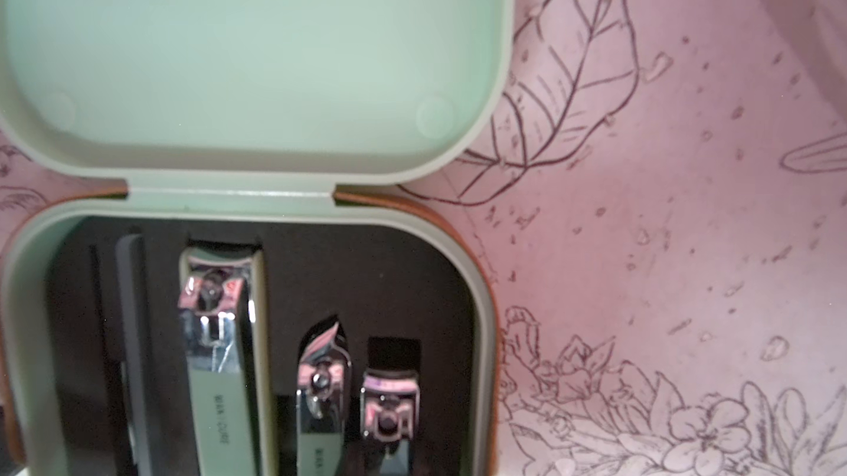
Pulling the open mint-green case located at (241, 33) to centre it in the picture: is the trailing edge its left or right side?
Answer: Left.
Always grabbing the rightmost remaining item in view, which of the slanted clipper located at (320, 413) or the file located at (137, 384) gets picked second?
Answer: The file.
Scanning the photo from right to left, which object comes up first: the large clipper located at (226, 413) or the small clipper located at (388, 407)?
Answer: The small clipper.
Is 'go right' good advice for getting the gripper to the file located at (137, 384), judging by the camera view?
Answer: No.
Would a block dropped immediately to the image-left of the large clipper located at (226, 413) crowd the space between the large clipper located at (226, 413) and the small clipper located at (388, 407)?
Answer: No.
